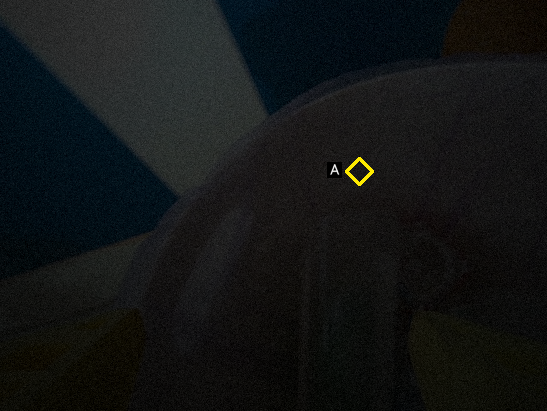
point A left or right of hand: Right
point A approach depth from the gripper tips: 148mm
